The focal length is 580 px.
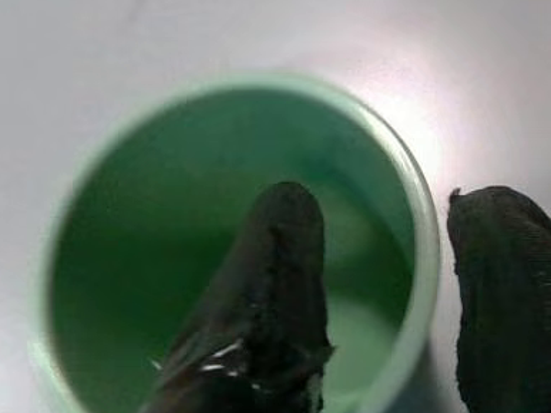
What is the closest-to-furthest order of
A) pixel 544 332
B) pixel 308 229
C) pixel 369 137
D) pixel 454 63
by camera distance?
pixel 544 332 < pixel 308 229 < pixel 369 137 < pixel 454 63

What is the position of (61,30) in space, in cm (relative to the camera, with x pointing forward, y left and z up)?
(24.4, 8.6, 7.2)

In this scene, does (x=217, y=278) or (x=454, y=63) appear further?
(x=454, y=63)

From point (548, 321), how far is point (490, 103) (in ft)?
0.446

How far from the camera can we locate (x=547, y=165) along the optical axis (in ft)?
0.568

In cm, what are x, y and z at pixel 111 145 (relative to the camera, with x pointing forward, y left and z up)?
(13.6, 3.7, 1.4)

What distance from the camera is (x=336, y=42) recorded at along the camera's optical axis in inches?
8.19

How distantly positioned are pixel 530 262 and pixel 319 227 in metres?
0.037

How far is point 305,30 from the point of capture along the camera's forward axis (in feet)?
0.700

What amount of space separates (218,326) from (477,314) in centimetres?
3.5

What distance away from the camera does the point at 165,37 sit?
0.229 metres

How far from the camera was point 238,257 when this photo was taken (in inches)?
3.07

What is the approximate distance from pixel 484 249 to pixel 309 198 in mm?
33

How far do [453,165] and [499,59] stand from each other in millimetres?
42

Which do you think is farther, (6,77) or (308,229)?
(6,77)

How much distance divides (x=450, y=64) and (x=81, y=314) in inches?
5.44

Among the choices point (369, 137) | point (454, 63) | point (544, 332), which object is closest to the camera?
point (544, 332)

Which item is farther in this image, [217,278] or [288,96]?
[288,96]

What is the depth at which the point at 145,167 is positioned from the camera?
0.142 metres

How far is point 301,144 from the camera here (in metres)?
0.146

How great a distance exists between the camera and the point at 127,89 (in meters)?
0.225

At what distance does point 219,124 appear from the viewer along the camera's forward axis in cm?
14.2

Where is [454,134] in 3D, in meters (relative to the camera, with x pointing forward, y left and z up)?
(0.185, -0.059, 0.023)
